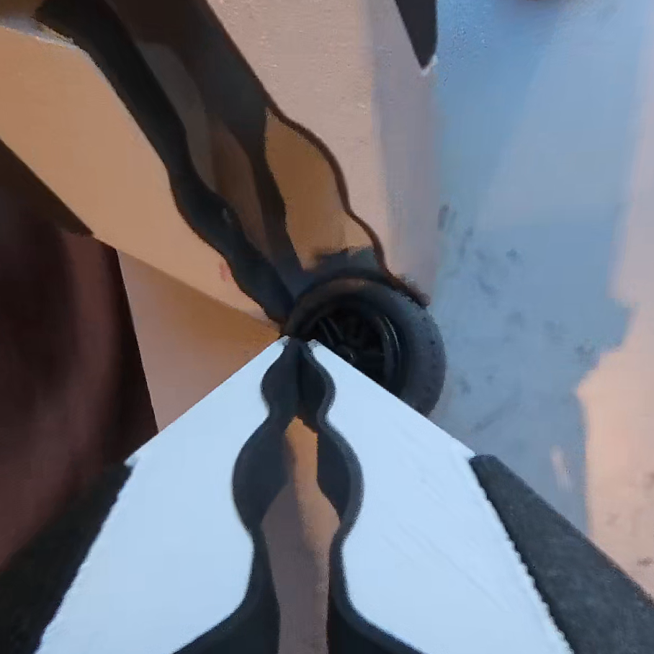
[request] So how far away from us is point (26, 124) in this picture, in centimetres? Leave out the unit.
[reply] 10.8
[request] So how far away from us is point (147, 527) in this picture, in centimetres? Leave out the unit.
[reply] 7.9
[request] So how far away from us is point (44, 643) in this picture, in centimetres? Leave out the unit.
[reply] 6.1
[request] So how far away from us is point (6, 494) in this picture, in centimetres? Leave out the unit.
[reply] 19.8
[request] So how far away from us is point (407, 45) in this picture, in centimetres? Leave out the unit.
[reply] 10.3
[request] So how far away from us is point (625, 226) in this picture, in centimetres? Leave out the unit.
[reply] 14.5
